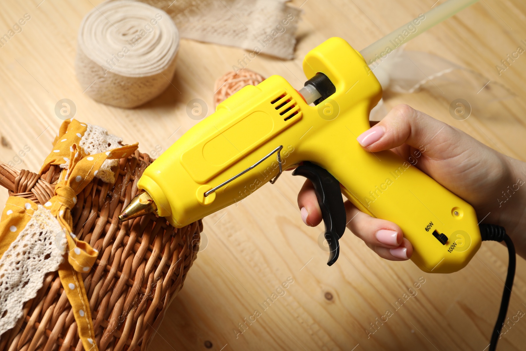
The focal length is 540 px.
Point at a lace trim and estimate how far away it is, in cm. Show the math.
Pixel: (98, 146)
Edge pixels: (91, 124), (109, 182)
Span in pixels = √((109 − 91)² + (182 − 124)²) = 61 px
Actual span ≈ 3.2 cm
Distance = focal length × actual span ÷ span in pixels = 540 × 3.2 ÷ 61 = 28.3 cm
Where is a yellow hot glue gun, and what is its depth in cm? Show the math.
Pixel: (315, 156)
Edge pixels: (184, 135), (473, 211)
Span in pixels = √((473 − 184)² + (211 − 135)²) = 299 px
Actual span ≈ 16.6 cm
Distance = focal length × actual span ÷ span in pixels = 540 × 16.6 ÷ 299 = 30.0 cm
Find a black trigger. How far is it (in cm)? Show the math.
Pixel: (327, 204)
Edge pixels: (314, 164), (335, 261)
Span in pixels = √((335 − 314)² + (261 − 164)²) = 99 px
Actual span ≈ 5.6 cm
Distance = focal length × actual span ÷ span in pixels = 540 × 5.6 ÷ 99 = 30.5 cm
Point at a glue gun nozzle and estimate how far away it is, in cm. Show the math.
Pixel: (138, 207)
Edge pixels: (119, 219), (152, 199)
Span in pixels = √((152 − 119)² + (219 − 199)²) = 39 px
Actual span ≈ 1.9 cm
Distance = focal length × actual span ÷ span in pixels = 540 × 1.9 ÷ 39 = 26.3 cm
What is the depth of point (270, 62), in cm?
44.3
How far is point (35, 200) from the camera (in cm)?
25.8
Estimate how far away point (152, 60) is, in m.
0.38
